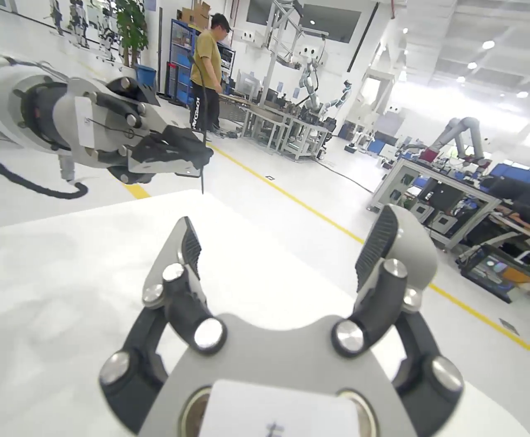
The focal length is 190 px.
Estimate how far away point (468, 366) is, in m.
1.191
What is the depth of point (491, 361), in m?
1.280
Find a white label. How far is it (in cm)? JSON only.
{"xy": [240, 409], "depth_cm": 4.2}
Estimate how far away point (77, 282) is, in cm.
30.7
